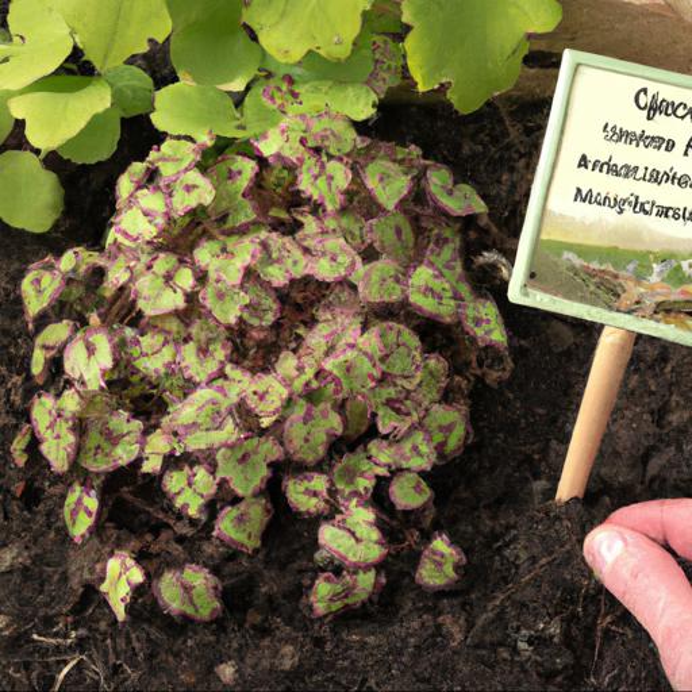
Prompt: How far is the wooden stake @ (595, 410) to the ground cover plant @ (268, 354) in inches?
Response: Approx. 5.7 inches

Prompt: Give me the range from the camera to the purple-veined leaf @ (204, 418). Give it in inches.
Response: Approx. 21.3 inches

Prompt: Can you tell how far the ground cover plant @ (268, 354) is from the camera in inches?
Response: Approx. 23.0 inches

Prompt: The green leaf @ (60, 108) — depth in inches?
Response: Approx. 22.0 inches

Prompt: how far away is the wooden stake from the camera in this shot
Give it in inches.
Response: Approx. 20.9 inches

